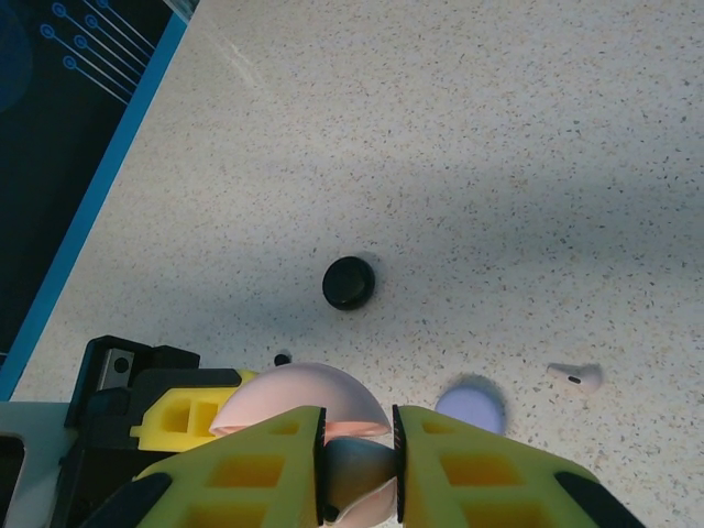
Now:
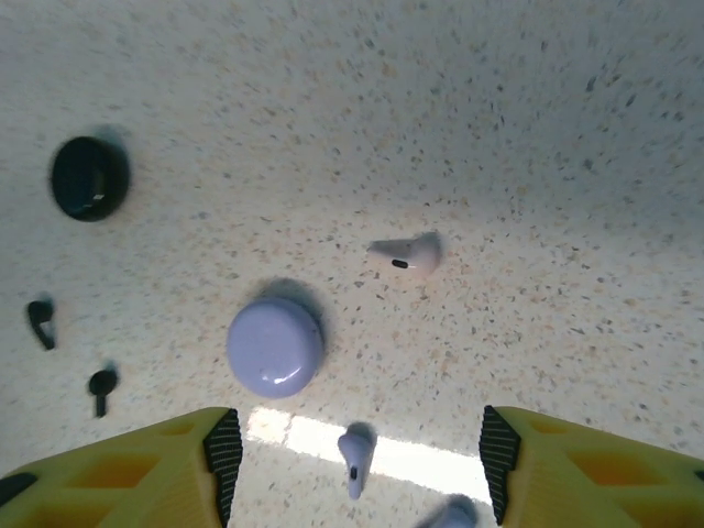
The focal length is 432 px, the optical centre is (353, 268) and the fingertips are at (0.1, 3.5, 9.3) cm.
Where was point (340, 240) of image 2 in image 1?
[526, 357]
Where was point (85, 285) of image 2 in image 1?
[320, 351]
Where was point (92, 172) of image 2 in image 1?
[358, 280]
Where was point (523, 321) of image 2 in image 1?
[661, 439]
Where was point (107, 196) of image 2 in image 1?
[360, 297]
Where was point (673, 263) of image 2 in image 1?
out of view
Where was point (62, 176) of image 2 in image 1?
[332, 278]
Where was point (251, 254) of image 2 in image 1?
[456, 354]
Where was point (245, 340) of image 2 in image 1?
[451, 410]
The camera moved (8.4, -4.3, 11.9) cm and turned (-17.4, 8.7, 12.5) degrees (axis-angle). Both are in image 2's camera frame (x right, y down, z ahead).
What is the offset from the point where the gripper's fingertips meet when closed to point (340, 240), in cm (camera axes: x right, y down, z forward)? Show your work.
Match in image 1: (526, 357)
Lens distortion: small
With the camera's turn undone = (526, 357) rotated by (17.4, -8.7, -12.5) degrees = (454, 194)
Disparity in x = 454 - 340 = 114 px
Pixels from centre = 454 - 353 = 101 px
Depth = (focal length * move right - pixels from centre * move ahead) / disparity = (432 * 8.4 - 101 * 11.9) / 114 = (3628.8 - 1201.9) / 114 = 2426.9 / 114 = 21.3 cm
Right of the camera = (x - centre x) * depth / focal length = (340 - 353) * 21.3 / 432 = -0.6 cm
Down from the camera = (y - centre y) * depth / focal length = (240 - 268) * 21.3 / 432 = -1.4 cm
From the fingertips = (right, down, depth) - fingertips = (-0.6, -1.4, 21.3) - (0.1, 3.5, 9.3) = (-0.7, -4.9, 12.0) cm
Between the fingers? no
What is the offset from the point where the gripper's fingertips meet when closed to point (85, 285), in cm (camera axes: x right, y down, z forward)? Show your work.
Match in image 1: (320, 351)
Lens distortion: small
With the camera's turn undone = (320, 351) rotated by (17.4, -8.7, -12.5) degrees = (258, 232)
Disparity in x = 258 - 85 = 173 px
Pixels from centre = 258 - 353 = -95 px
Depth = (focal length * move right - pixels from centre * move ahead) / disparity = (432 * 8.4 - (-95) * 11.9) / 173 = (3628.8 - (-1130.5)) / 173 = 4759.3 / 173 = 27.5 cm
Right of the camera ≈ -17.3 cm
Down from the camera ≈ 1.1 cm
From the fingertips = (right, down, depth) - fingertips = (-17.3, 1.1, 27.5) - (0.1, 3.5, 9.3) = (-17.4, -2.4, 18.2) cm
Between the fingers? no
